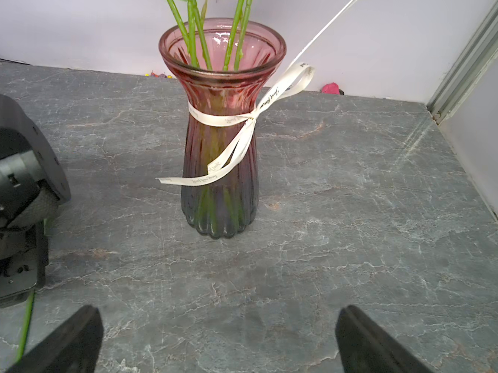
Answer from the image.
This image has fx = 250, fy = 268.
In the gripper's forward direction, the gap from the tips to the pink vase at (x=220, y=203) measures 180 mm.
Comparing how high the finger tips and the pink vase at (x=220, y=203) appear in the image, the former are lower.
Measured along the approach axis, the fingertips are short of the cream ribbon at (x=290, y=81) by 158 mm.
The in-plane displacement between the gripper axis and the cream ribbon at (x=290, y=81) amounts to 59 mm to the right and 63 mm up.
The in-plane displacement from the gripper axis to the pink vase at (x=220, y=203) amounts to 3 mm to the right and 61 mm down.
